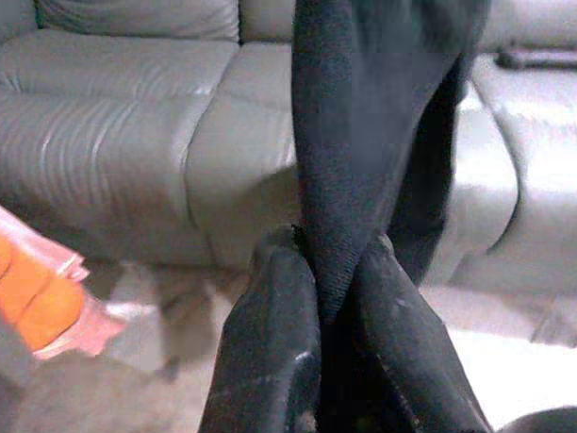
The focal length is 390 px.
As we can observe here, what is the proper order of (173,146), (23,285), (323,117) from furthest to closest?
1. (173,146)
2. (23,285)
3. (323,117)

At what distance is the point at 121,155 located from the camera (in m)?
0.600

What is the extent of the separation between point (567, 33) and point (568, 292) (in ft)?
1.951

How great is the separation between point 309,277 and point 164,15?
985mm

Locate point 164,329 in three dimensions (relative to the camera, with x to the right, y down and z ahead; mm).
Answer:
(-282, 258, 867)

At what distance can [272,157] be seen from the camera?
1.961 feet

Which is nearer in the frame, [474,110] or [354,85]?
[354,85]

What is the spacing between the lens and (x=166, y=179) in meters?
0.596

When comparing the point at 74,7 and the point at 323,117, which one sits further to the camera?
the point at 74,7

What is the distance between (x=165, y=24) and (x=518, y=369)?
3.592ft

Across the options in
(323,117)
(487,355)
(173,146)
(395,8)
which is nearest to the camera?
(323,117)

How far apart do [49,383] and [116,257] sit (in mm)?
311

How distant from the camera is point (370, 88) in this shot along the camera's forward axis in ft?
0.313

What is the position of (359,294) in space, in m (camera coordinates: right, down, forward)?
(0.012, 0.013, 0.065)

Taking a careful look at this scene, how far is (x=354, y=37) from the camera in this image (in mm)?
88

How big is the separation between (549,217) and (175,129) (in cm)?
62.3

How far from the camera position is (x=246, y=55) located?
0.850 meters

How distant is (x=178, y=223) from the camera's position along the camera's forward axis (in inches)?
25.82

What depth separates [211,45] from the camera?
2.859 feet

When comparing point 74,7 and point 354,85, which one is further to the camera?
point 74,7

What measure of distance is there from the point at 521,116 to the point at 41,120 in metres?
0.854

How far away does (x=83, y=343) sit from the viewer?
0.489 m

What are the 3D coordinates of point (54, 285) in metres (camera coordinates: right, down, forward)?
(-0.272, 0.080, 0.443)
